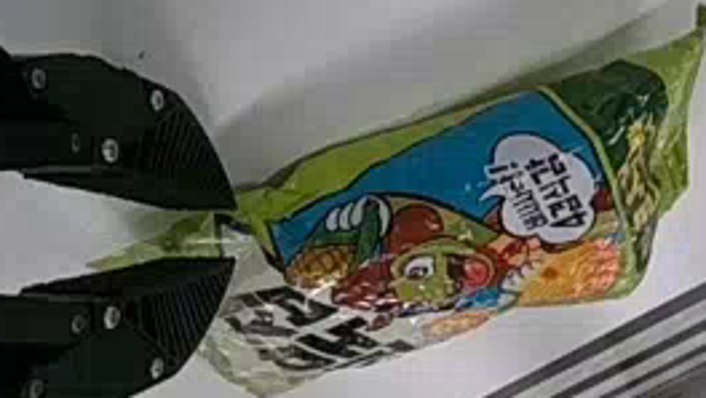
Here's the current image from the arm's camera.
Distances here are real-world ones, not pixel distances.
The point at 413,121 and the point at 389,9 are 56 mm apart.
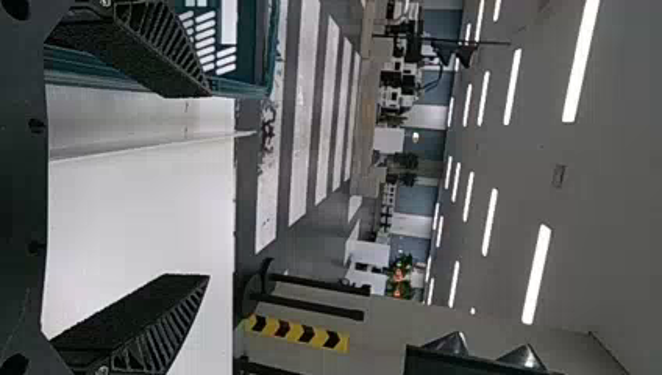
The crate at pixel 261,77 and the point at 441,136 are 13776 mm apart.
